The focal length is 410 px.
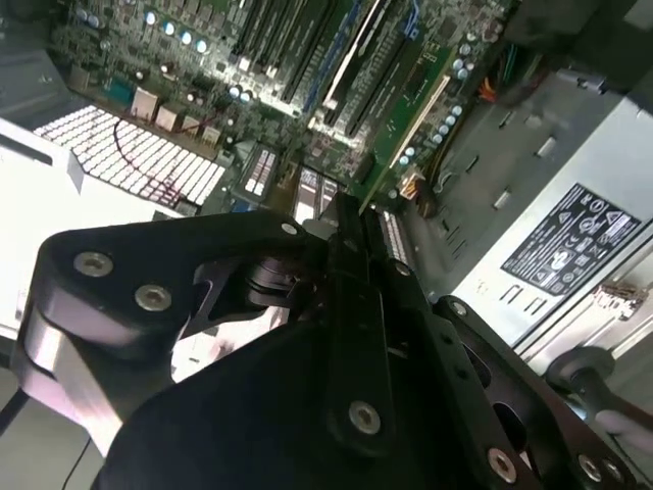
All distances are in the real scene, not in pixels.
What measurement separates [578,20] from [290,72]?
0.200 meters

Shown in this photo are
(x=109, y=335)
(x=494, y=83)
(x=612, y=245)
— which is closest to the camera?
(x=109, y=335)

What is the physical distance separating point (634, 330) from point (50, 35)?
2.196ft

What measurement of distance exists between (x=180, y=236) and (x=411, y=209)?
0.301m

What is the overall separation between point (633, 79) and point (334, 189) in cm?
22.1

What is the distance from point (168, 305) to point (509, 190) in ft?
0.758

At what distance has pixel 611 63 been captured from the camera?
0.642 ft

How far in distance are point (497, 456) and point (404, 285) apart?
57 millimetres

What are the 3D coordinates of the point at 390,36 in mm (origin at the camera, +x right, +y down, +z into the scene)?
(50, -159, 310)

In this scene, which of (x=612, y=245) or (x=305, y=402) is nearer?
(x=305, y=402)

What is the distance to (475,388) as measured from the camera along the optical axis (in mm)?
81

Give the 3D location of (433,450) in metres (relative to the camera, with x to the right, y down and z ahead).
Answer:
(0.019, 0.037, 0.071)

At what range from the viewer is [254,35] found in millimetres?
310

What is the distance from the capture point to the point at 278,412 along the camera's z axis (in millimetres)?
65

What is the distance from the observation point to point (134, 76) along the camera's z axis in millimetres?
331

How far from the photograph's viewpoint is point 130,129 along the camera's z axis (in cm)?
30.7

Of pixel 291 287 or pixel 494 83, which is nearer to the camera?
pixel 291 287

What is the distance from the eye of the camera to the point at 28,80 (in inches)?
10.15

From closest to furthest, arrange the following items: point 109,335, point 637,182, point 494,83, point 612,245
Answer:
point 109,335
point 637,182
point 612,245
point 494,83

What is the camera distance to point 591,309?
0.473 metres

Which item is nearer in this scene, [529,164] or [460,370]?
[460,370]

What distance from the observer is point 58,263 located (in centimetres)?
6.8

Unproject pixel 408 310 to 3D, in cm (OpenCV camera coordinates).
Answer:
(2.1, 1.7, 10.3)
